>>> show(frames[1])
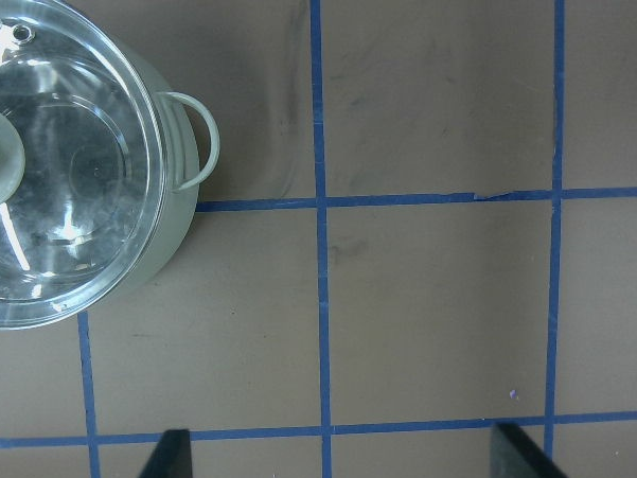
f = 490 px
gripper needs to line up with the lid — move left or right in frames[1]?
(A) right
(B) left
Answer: (B)
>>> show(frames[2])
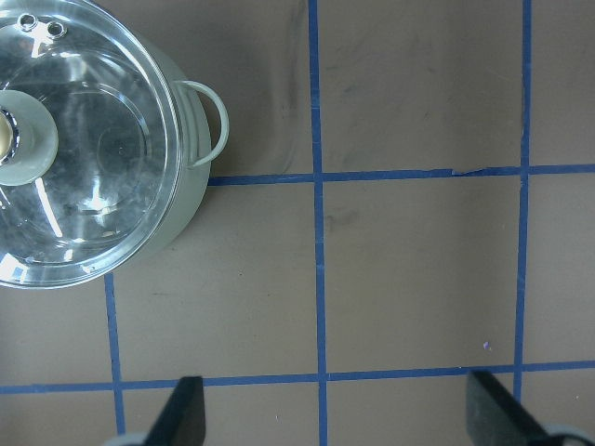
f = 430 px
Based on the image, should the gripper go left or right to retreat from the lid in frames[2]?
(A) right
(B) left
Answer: (A)
